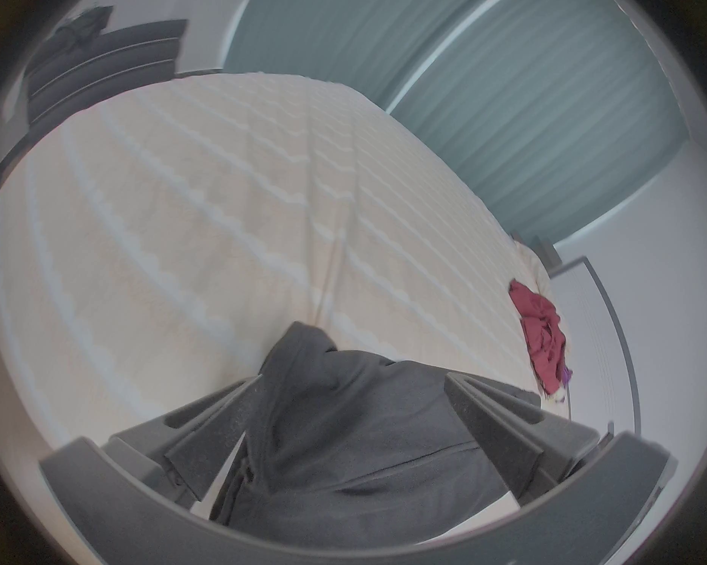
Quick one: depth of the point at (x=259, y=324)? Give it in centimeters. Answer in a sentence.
Relative to the camera, the point at (x=259, y=324) sits at a depth of 14.5 centimeters.
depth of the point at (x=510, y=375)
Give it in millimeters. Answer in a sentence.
The range from the camera to the point at (x=510, y=375) is 345 millimeters.
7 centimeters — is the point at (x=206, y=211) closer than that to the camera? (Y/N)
N.
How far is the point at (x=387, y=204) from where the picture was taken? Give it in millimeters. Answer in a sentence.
The point at (x=387, y=204) sits 342 millimeters from the camera.
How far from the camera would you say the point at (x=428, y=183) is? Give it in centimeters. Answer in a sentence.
The point at (x=428, y=183) appears at a camera distance of 55.6 centimeters.
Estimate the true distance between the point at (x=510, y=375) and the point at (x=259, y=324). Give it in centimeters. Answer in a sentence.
A string stretched from the point at (x=510, y=375) to the point at (x=259, y=324) would measure 50.8 centimeters.
